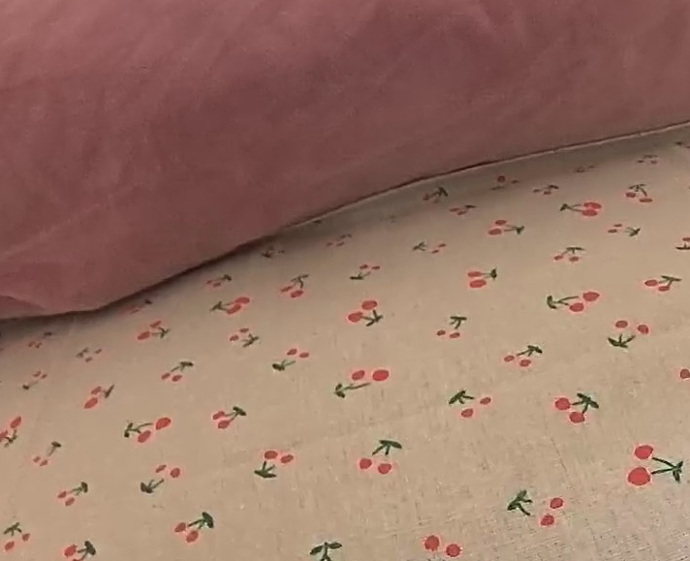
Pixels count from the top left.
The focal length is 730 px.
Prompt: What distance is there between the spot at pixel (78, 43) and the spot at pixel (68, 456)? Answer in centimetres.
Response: 17.5

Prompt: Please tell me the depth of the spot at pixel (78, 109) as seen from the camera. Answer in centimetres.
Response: 29.3

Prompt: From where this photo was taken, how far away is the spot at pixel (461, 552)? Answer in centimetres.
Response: 16.7

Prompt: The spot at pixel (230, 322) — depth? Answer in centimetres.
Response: 29.6

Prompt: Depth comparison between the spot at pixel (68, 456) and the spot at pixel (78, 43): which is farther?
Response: spot at pixel (78, 43)

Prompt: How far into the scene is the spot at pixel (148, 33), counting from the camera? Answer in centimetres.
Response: 29.2

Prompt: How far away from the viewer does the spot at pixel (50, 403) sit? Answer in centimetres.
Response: 28.5

